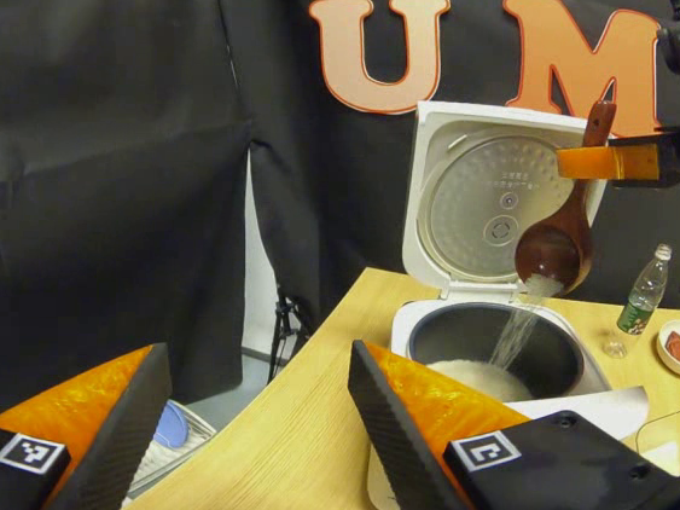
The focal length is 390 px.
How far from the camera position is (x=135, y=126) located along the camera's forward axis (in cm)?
60.7

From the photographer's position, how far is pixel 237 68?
88.2cm

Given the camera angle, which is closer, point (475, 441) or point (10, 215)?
point (475, 441)

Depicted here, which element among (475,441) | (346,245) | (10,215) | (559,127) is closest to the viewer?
(475,441)

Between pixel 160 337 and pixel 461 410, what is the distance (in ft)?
2.860

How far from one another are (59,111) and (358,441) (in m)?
0.691

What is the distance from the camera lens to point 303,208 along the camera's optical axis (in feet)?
3.584

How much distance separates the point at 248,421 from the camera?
18.01 inches

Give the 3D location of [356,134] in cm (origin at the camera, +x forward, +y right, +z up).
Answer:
(88.1, 4.8, 32.1)

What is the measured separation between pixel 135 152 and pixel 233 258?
0.511 meters

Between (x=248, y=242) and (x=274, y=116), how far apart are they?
429 millimetres

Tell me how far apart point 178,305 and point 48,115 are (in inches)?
23.14

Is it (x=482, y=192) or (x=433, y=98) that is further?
(x=433, y=98)

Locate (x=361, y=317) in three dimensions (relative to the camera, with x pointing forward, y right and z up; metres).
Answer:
(0.734, 0.045, -0.135)

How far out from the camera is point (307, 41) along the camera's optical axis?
82.5 cm

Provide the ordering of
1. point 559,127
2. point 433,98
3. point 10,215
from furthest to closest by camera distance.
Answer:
point 433,98 > point 10,215 > point 559,127

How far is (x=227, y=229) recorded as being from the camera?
100.6cm

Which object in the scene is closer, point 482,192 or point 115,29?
point 482,192

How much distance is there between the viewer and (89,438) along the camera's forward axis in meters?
0.077

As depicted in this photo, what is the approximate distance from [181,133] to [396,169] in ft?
1.634

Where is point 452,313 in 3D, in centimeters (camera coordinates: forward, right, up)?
(46.2, 14.0, -8.4)

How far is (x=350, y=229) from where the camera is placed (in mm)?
1048

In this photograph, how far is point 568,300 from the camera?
770mm
